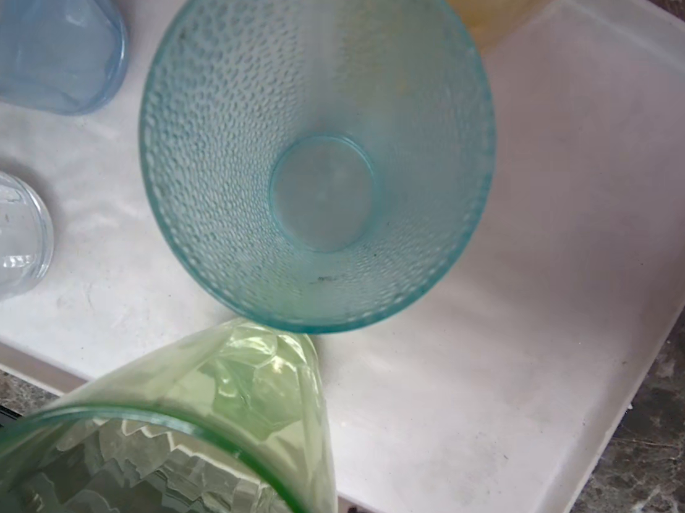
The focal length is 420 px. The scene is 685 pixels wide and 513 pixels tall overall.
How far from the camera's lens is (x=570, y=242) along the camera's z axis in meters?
0.214

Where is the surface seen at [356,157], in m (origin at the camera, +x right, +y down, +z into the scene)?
(0.006, -0.044, 0.209)

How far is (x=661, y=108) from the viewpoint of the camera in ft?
0.698

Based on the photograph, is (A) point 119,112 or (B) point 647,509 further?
(B) point 647,509

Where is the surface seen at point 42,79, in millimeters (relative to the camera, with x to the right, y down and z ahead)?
(-112, -61, 158)

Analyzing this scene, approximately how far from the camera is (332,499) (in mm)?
98

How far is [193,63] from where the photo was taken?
0.099m

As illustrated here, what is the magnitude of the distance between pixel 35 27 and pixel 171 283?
0.108m

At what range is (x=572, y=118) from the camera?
21.2 cm

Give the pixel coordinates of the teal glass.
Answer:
(318, 133)

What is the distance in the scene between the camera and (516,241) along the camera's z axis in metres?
0.214

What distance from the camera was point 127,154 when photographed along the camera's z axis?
205 mm

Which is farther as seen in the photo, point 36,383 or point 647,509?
point 647,509

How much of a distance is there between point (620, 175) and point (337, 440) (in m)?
0.189

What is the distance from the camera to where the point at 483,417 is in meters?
0.217

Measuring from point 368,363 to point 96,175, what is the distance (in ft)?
0.530

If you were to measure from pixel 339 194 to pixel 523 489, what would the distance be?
0.177 meters
